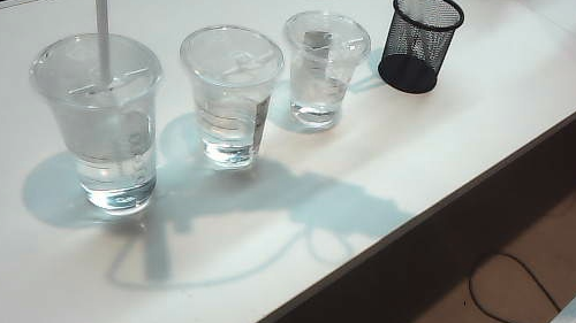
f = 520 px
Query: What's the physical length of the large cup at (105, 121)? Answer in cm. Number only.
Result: 15
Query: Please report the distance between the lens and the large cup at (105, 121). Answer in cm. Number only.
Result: 41
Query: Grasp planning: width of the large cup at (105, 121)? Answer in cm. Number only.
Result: 8
